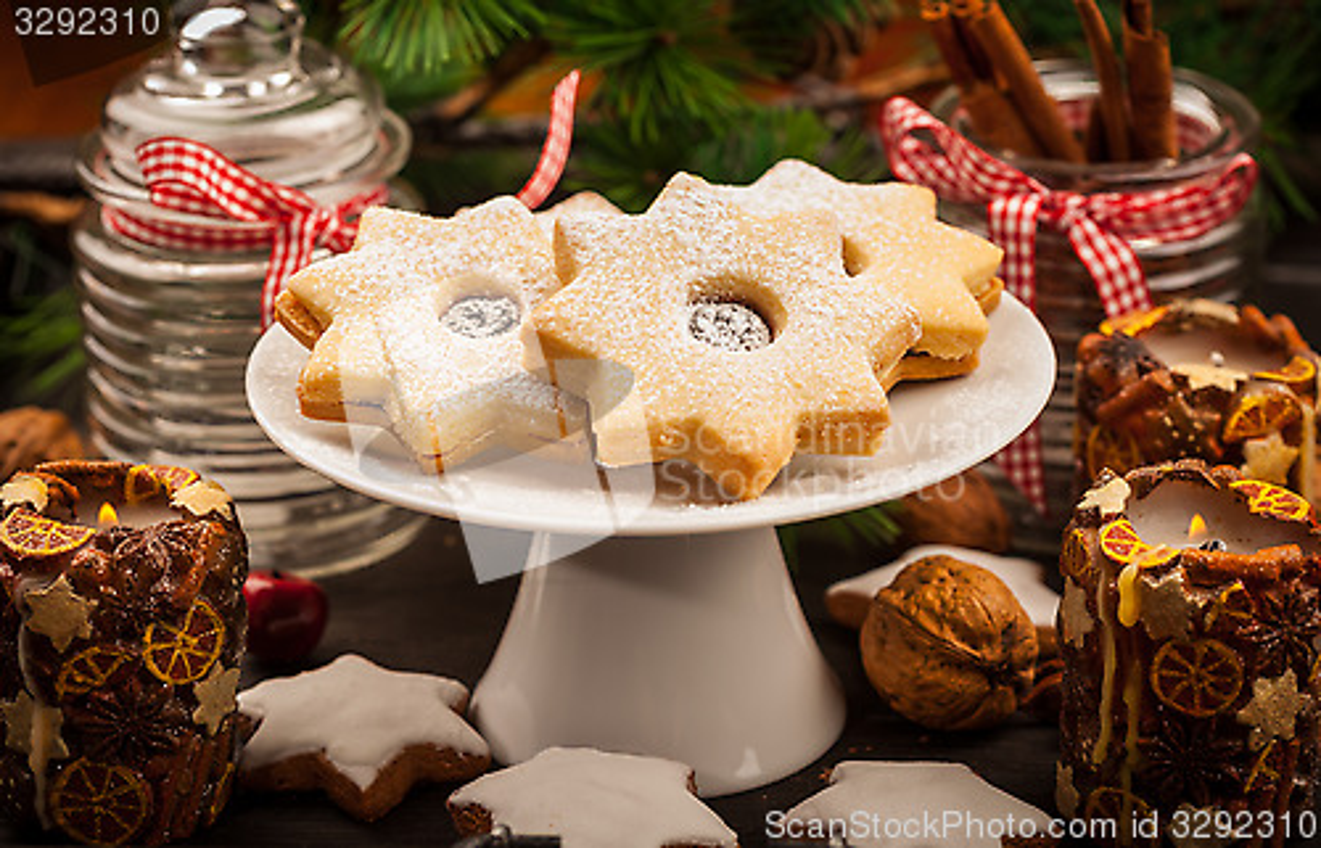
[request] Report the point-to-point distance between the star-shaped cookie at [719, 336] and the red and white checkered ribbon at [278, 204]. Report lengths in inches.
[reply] 6 in
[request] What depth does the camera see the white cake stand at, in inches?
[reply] 24 in
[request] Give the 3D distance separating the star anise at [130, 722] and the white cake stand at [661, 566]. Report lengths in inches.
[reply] 5 in
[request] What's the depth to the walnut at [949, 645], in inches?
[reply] 24 in
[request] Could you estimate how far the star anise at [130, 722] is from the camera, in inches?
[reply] 22 in
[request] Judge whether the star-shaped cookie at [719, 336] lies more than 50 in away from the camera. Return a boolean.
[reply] false
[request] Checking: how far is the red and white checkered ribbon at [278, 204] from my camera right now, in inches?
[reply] 27 in
